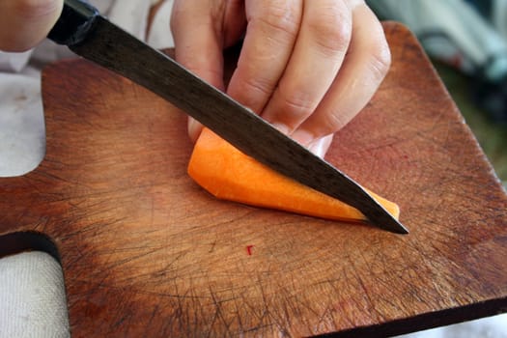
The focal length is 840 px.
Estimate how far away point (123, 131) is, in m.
0.38
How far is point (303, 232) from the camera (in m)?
0.35
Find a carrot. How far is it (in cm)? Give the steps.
Pixel: (262, 183)
Edges: (190, 157), (397, 217)
Apparent size = √((397 − 190)² + (217 − 157)²) = 216 px
Physical size ≈ 9.0 cm
Depth = focal length × physical size ÷ apparent size = 840 × 9.0 ÷ 216 = 35.0 cm
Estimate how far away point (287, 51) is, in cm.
35.1
